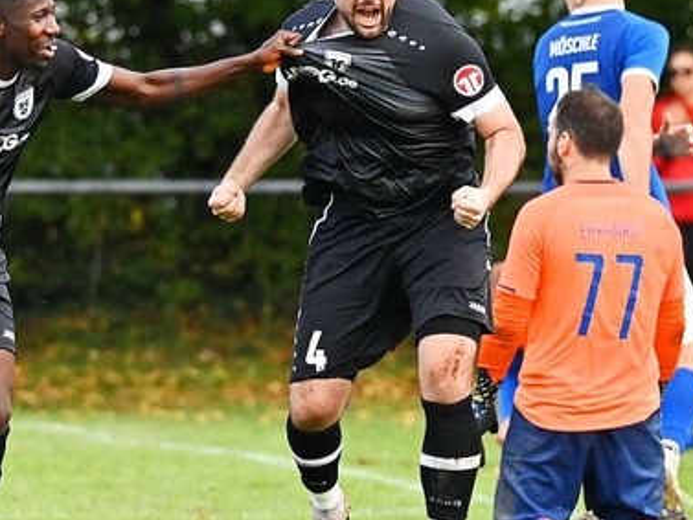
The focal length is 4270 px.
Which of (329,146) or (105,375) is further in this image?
(105,375)

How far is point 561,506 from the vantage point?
17.1m

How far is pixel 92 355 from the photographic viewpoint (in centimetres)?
3735

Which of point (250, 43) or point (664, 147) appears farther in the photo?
point (250, 43)

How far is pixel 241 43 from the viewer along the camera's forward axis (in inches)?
1613

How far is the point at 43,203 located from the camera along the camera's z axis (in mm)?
39258

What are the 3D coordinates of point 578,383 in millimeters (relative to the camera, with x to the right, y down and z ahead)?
(913, 485, 16836)

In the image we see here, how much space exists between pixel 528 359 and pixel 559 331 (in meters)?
0.28

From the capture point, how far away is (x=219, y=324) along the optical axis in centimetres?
4011

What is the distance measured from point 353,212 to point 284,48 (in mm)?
769

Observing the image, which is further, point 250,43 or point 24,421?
point 250,43

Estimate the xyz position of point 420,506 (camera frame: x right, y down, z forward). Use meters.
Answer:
(0.37, 1.24, 21.56)

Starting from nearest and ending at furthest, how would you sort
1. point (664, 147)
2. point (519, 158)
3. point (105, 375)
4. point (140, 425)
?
point (519, 158) → point (664, 147) → point (140, 425) → point (105, 375)

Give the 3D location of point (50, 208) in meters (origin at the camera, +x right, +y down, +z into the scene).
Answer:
(-2.73, -0.47, 39.38)

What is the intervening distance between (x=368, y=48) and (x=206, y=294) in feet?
86.2

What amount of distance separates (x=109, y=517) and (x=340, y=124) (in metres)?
5.69

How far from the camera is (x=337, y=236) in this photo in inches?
594

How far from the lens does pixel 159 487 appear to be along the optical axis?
898 inches

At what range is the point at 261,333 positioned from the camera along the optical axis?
3956 cm

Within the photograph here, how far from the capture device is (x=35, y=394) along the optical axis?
33.2 m

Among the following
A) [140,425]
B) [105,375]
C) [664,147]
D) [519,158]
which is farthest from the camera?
[105,375]

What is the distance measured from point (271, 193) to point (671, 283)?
22677 mm

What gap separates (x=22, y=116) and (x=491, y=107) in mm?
1609
